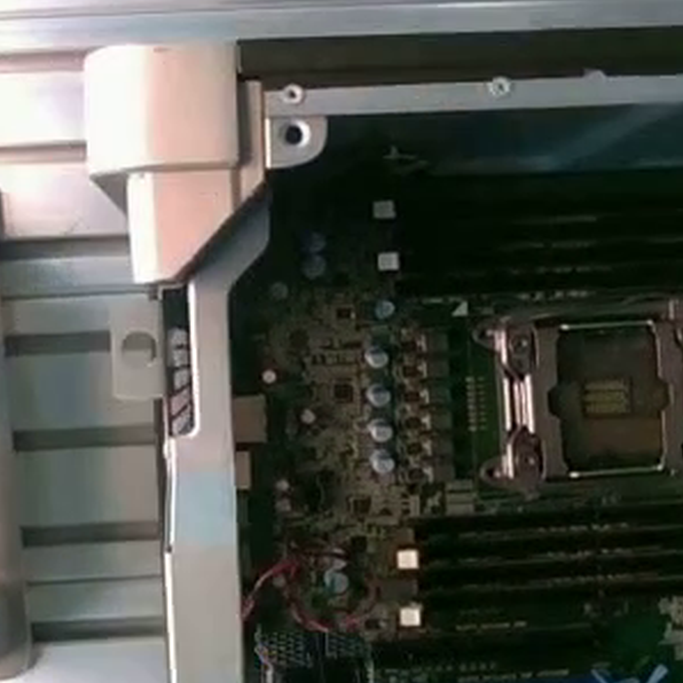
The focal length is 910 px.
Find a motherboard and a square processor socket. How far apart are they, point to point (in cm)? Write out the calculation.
Motherboard: at (564, 411), depth ≈ 36.1 cm
Square processor socket: at (606, 383), depth ≈ 36.2 cm
Gap in the image plane ≈ 2.0 cm
Depth gap = 36.2 - 36.1 = 0.1 cm
Straight-line distance = √(gap in the image plane² + depth gap²) = √(2.0² + 0.1²) = 2.0 cm
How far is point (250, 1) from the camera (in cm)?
38.8
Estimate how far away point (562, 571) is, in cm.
36.0
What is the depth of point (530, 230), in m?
0.36
